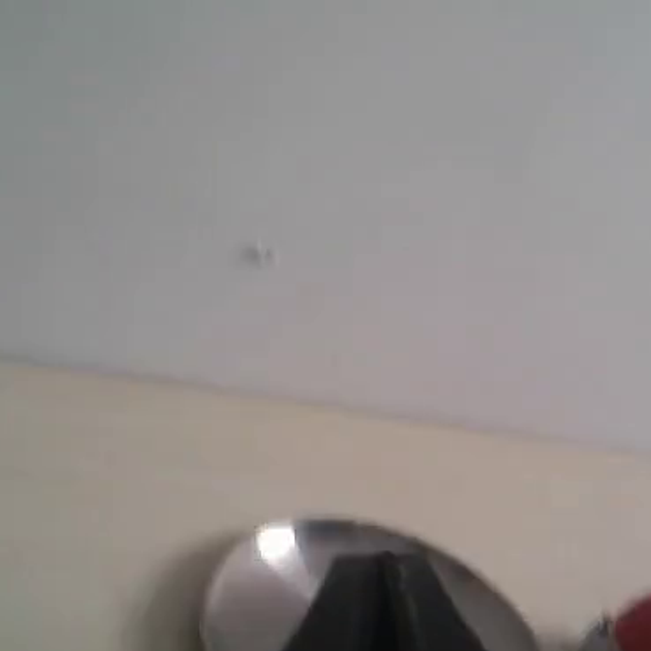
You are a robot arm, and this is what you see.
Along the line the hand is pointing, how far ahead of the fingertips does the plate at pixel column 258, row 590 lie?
31.3 cm.
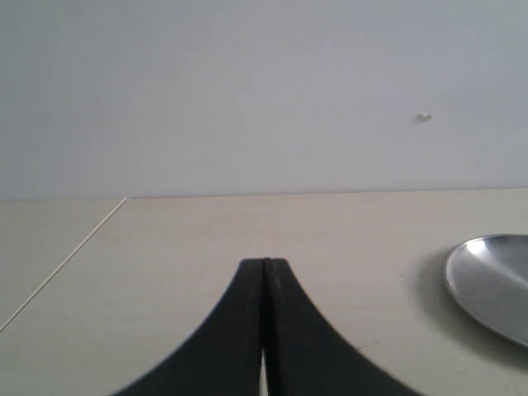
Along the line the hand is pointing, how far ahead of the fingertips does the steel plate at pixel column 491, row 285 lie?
27.3 cm.
